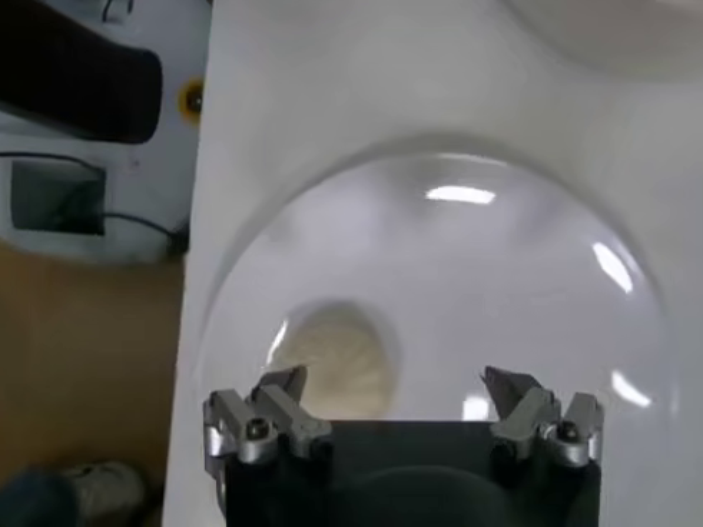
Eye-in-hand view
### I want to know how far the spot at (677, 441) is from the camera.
about 317 millimeters

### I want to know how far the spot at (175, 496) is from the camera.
about 323 millimeters

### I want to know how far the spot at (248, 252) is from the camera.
about 317 millimeters

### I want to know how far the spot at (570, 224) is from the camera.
about 316 millimeters

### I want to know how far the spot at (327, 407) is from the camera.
about 323 millimeters

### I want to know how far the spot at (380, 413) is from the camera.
about 323 millimeters

